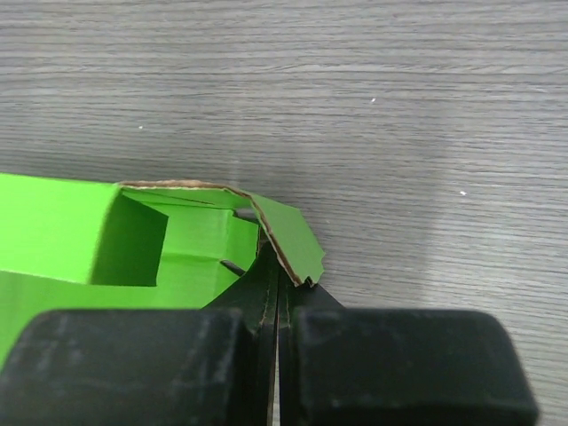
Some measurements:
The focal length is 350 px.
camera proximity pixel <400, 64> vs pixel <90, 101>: pixel <400, 64>
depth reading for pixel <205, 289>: 16 cm
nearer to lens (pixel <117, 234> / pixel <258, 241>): pixel <117, 234>
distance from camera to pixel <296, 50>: 15 cm
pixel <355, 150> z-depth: 15 cm
